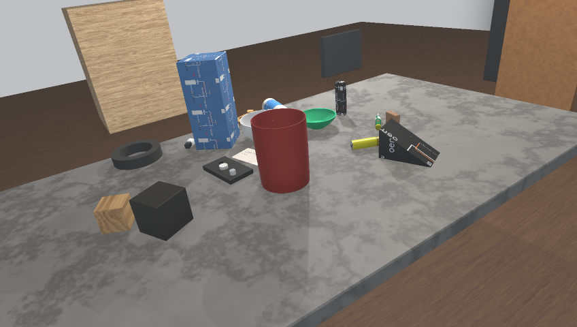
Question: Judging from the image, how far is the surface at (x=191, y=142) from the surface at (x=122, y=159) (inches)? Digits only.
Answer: 6

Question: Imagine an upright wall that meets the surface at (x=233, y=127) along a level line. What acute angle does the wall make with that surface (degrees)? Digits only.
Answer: 0

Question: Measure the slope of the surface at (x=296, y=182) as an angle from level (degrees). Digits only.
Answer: 88

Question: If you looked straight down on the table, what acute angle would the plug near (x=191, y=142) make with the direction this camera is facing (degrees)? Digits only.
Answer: 12

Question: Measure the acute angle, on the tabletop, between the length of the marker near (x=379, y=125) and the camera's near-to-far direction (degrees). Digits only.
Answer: 15

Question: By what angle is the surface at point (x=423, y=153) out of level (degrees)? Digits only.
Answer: 31

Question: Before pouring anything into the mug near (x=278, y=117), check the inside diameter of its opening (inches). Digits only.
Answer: 4

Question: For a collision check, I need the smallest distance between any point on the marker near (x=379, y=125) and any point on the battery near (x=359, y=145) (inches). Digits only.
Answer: 3

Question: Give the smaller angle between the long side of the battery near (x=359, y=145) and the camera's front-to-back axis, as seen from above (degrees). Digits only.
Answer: 83

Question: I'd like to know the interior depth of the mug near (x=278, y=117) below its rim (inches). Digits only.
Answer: 5

